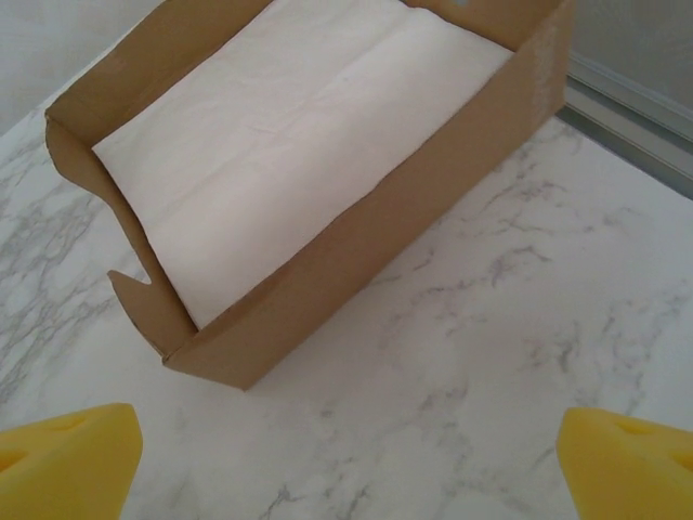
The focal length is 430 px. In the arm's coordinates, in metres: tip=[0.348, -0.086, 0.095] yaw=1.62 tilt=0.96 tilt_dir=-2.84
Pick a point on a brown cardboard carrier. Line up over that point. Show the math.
Brown cardboard carrier: pixel (236, 349)
Going straight down, the gripper lands at: (423, 453)
Gap right in the picture: about -0.064 m
Gap up in the picture: about 0.036 m
Picture right, in the arm's axes = (cos(yaw), sin(yaw)) = (cos(1.62), sin(1.62)) = (-0.049, 0.999)
Picture up, in the arm's axes = (-sin(yaw), cos(yaw)) = (-0.999, -0.049)
Move = gap right * picture right + gap up * picture up = -0.064 * (-0.049, 0.999) + 0.036 * (-0.999, -0.049) = (-0.033, -0.066) m
Target = tip + move = (0.348, -0.086) + (-0.033, -0.066) = (0.315, -0.152) m
Distance to move = sqrt((-0.033)^2 + (-0.066)^2) = 0.074 m
Lined up before the move (within 0.02 m)? 0.074 >= 0.02, so no
